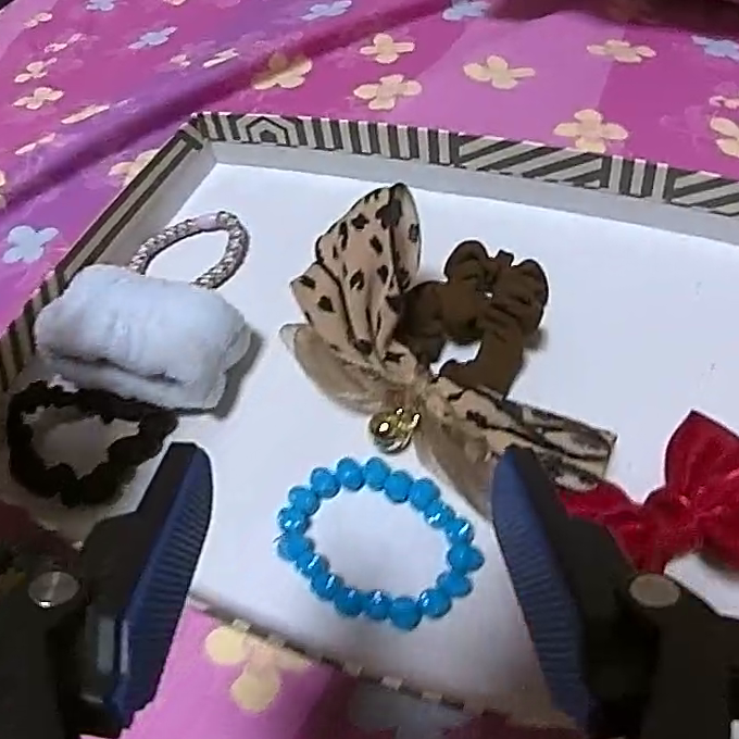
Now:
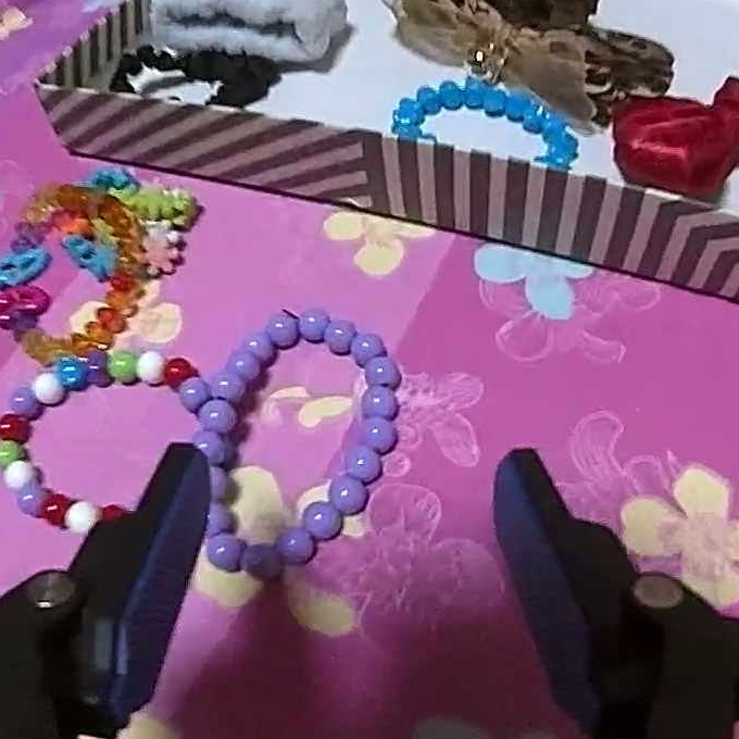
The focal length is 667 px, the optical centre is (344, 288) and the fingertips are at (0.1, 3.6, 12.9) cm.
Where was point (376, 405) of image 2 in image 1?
out of view
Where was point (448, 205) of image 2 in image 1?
[327, 650]
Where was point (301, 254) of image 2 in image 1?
[182, 677]
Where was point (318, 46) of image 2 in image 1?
[211, 396]
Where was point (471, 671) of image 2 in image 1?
out of view
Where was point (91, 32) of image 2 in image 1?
out of view
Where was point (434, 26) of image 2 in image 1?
[337, 380]
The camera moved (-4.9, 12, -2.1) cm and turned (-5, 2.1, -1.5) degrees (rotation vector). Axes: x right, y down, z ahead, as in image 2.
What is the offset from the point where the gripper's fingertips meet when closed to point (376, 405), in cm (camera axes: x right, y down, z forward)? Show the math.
Same point in image 1: out of view, so can't triangulate
Estimated depth ≈ 17.3 cm
Right of the camera = (x - centre x) · depth / focal length = (376 - 344) · 17.3 / 667 = 0.8 cm
Down from the camera = (y - centre y) · depth / focal length = (405 - 288) · 17.3 / 667 = 3.0 cm
From the fingertips = (right, down, depth) - fingertips = (0.8, 3.0, 17.3) - (0.1, 3.6, 12.9) = (0.7, -0.6, 4.4) cm
Between the fingers? no
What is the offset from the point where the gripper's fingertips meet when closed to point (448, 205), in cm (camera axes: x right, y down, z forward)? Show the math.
Same point in image 1: (327, 650)
Lens distortion: too large to triangulate
Estimated depth ≈ 20.4 cm
Right of the camera = (x - centre x) · depth / focal length = (448 - 344) · 20.4 / 667 = 3.2 cm
Down from the camera = (y - centre y) · depth / focal length = (205 - 288) · 20.4 / 667 = -2.5 cm
From the fingertips = (right, down, depth) - fingertips = (3.2, -2.5, 20.4) - (0.1, 3.6, 12.9) = (3.1, -6.1, 7.5) cm
Between the fingers? no
